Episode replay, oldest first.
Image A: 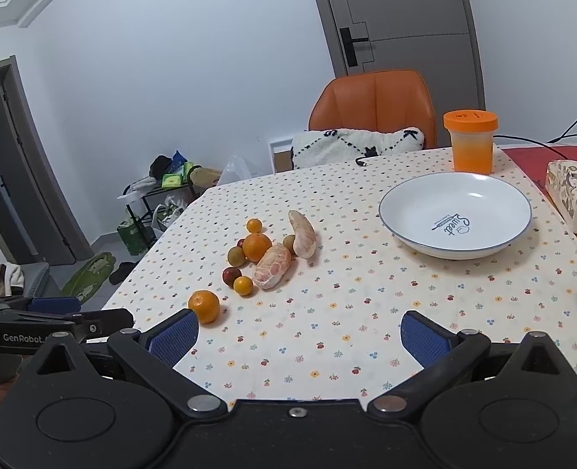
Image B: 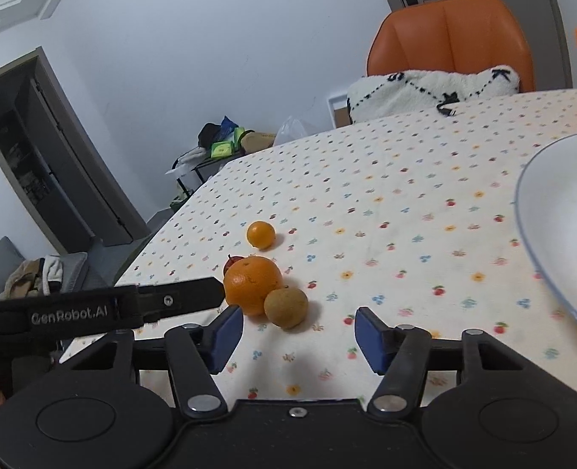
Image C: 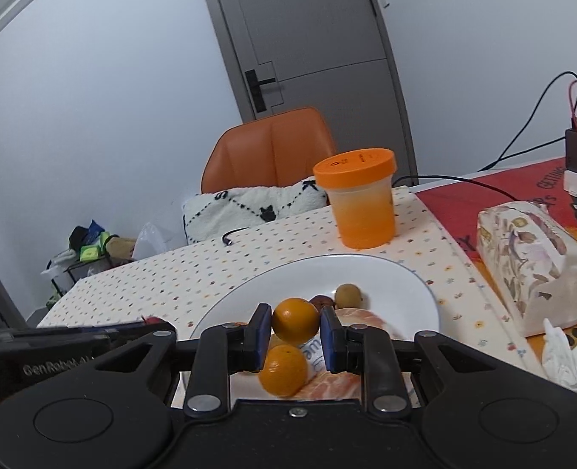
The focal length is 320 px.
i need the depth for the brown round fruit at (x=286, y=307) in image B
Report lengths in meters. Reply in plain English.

The distance from the camera to the brown round fruit at (x=286, y=307) in image B is 0.19 m.

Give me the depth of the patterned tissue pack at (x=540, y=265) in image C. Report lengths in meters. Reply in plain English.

The camera is separated from the patterned tissue pack at (x=540, y=265) in image C by 0.18 m.

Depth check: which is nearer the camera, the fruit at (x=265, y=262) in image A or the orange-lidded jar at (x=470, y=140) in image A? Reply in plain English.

For the fruit at (x=265, y=262) in image A versus the orange-lidded jar at (x=470, y=140) in image A, closer to the camera is the fruit.

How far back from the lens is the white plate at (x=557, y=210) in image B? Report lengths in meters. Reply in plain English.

The white plate at (x=557, y=210) in image B lies at roughly 0.15 m from the camera.

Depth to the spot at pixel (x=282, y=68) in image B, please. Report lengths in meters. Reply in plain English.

The range from the camera to the spot at pixel (x=282, y=68) in image B is 1.61 m.

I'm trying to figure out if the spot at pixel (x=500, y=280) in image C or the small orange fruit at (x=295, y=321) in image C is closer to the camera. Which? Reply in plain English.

Measured from the camera, the closer of the spot at pixel (x=500, y=280) in image C and the small orange fruit at (x=295, y=321) in image C is the small orange fruit at (x=295, y=321) in image C.

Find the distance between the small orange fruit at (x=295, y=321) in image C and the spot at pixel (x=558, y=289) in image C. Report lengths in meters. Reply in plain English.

The straight-line distance between the small orange fruit at (x=295, y=321) in image C and the spot at pixel (x=558, y=289) in image C is 0.20 m.

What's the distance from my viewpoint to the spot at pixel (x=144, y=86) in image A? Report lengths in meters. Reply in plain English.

The image puts the spot at pixel (x=144, y=86) in image A at a depth of 1.88 m.

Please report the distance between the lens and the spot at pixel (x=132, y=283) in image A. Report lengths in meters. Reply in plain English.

Measured from the camera, the spot at pixel (x=132, y=283) in image A is 0.49 m away.

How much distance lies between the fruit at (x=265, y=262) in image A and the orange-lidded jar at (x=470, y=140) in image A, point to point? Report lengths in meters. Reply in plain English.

distance from the fruit at (x=265, y=262) in image A to the orange-lidded jar at (x=470, y=140) in image A is roughly 0.40 m

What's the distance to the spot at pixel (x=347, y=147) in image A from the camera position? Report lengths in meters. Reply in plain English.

The depth at the spot at pixel (x=347, y=147) in image A is 1.02 m.

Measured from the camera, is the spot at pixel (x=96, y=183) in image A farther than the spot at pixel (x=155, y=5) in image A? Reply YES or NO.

YES

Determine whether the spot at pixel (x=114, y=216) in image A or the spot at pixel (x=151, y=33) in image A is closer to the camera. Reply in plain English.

The nearer to the camera, of the spot at pixel (x=114, y=216) in image A and the spot at pixel (x=151, y=33) in image A, is the spot at pixel (x=151, y=33) in image A.

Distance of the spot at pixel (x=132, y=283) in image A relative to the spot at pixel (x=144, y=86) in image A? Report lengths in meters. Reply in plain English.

The distance of the spot at pixel (x=144, y=86) in image A from the spot at pixel (x=132, y=283) in image A is about 1.92 m.

